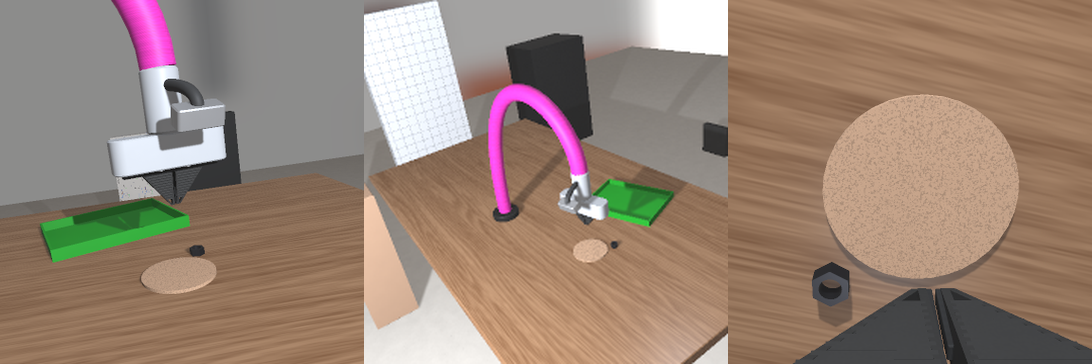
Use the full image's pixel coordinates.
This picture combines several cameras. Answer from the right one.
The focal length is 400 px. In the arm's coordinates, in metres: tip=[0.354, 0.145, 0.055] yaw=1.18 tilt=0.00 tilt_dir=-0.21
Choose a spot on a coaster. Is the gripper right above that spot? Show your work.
Coaster: pixel (920, 186)
Going straight down, the gripper lands at: (909, 180)
Offset right in the image ~ 0.006 m
Offset up in the image ~ -0.003 m
Image right, in the arm's axes = (cos(yaw), sin(yaw)) = (cos(1.18), sin(1.18)) = (0.381, 0.925)
Image up, in the arm's axes = (-sin(yaw), cos(yaw)) = (-0.925, 0.381)
Move = offset right * image right + offset up * image up = 0.006 * (0.381, 0.925) + (-0.003) * (-0.925, 0.381) = (0.005, 0.004) m
New position = tip + move = (0.354, 0.145) + (0.005, 0.004) = (0.359, 0.149) m
Distance to move = sqrt(0.005**2 + 0.004**2) = 0.006 m
Lined up (within 0.02 m)? 0.006 < 0.02, so yes
